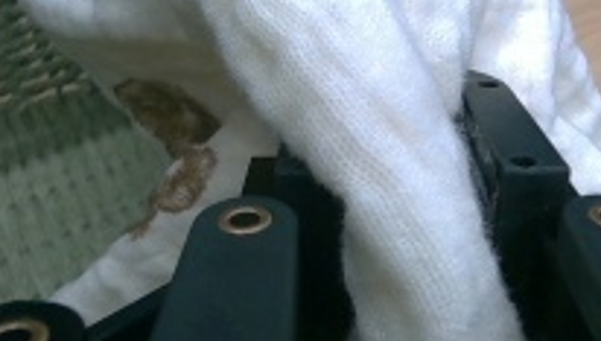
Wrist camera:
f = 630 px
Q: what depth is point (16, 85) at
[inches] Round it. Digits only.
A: 14
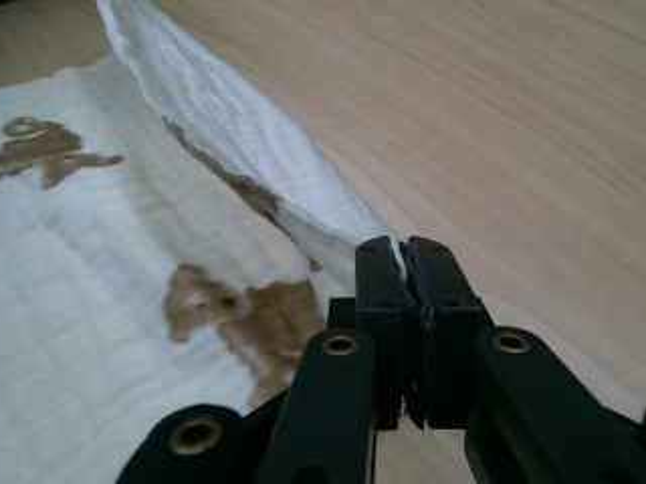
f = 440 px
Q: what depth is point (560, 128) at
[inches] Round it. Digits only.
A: 9
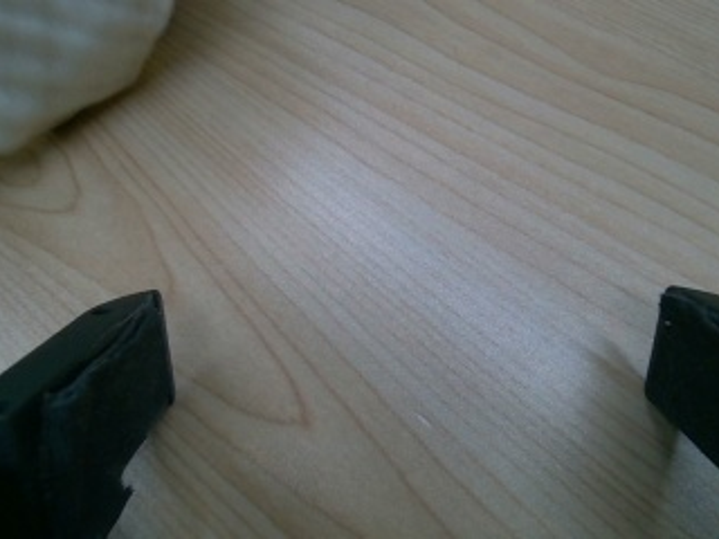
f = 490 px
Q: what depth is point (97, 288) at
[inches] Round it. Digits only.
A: 4
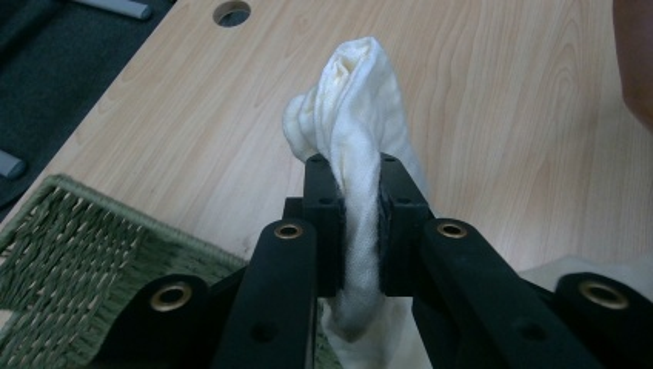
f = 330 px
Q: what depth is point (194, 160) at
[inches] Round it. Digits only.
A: 14
